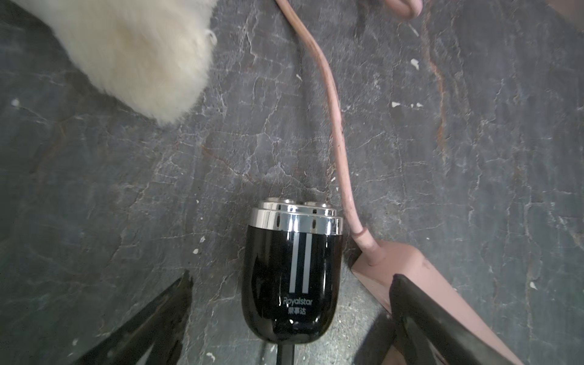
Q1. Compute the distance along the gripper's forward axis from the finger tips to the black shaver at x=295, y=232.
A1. approximately 1.2 centimetres

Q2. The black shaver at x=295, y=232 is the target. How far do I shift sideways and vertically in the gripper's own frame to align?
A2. 0.2 centimetres right / 2.1 centimetres up

